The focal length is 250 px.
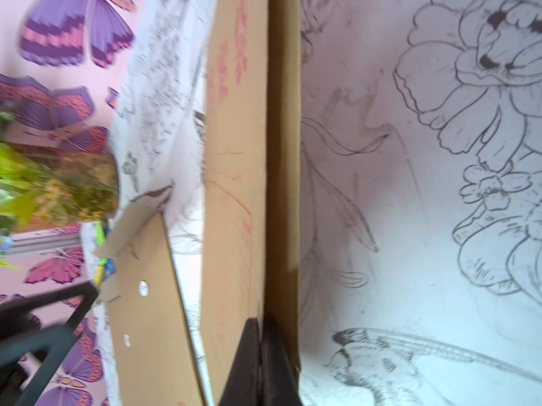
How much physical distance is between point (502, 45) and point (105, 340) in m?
0.882

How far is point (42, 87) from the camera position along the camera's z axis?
1.453 feet

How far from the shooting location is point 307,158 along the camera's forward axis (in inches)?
7.87

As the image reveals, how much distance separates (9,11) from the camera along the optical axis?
34.2cm

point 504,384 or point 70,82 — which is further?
point 70,82

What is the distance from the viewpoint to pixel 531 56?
4.63 inches

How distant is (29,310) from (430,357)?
308 millimetres

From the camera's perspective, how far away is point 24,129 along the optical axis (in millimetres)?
486

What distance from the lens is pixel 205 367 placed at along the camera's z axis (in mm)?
322

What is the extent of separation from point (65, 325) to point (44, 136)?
554 mm

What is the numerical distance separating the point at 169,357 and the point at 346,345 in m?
0.316

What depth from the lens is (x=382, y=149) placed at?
0.534ft

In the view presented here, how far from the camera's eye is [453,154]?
0.457 ft

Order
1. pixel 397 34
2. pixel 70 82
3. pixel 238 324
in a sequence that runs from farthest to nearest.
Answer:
pixel 70 82 > pixel 238 324 > pixel 397 34

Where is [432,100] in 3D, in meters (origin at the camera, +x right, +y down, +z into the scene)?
(0.092, -0.055, 0.143)

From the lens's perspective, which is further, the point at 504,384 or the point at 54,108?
the point at 54,108

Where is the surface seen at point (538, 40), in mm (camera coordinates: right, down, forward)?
(121, -69, 116)

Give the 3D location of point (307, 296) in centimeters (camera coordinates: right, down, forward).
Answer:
(2.9, 7.2, 20.9)

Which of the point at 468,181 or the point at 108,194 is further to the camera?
the point at 108,194

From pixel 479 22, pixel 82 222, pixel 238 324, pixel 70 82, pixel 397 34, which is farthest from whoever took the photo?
pixel 82 222

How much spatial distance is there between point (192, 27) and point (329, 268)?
0.309 meters

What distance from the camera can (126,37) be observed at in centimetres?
44.1

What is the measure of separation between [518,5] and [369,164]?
95 mm
